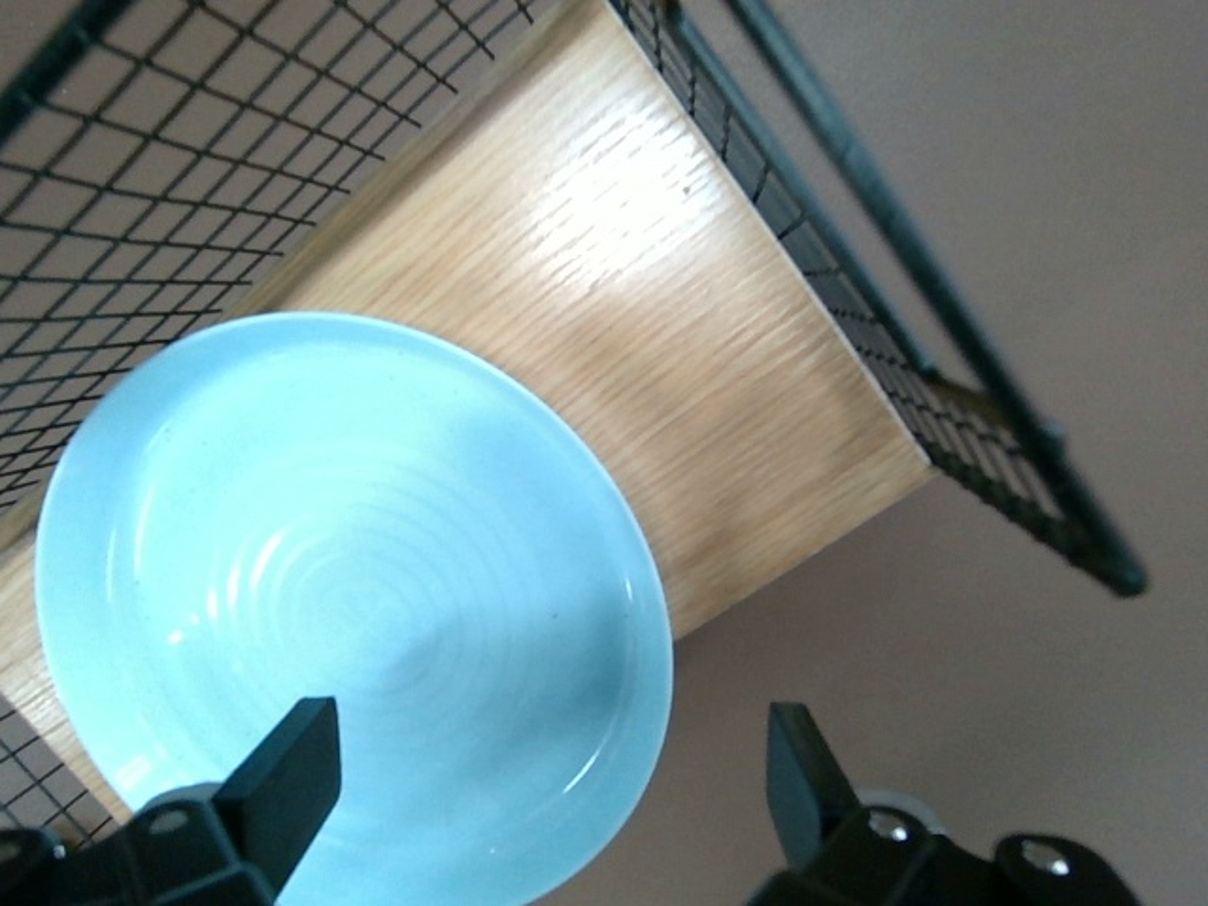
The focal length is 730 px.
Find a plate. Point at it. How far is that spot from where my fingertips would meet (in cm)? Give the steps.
Where the fingertips would meet: at (560, 721), depth ≈ 16.4 cm
Plate: at (308, 504), depth ≈ 21.0 cm
Ahead = object depth − fingertip depth = 21.0 − 16.4 = 4.6 cm
Right of the fingertips ≈ -7.6 cm
Down from the fingertips ≈ -4.6 cm
Straight-line distance = √(ahead² + right² + down²) = √(4.6² + (-7.6)² + (-4.6)²) = 10.0 cm
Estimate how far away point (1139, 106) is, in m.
0.30
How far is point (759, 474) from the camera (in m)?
0.20
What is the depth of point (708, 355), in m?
0.19
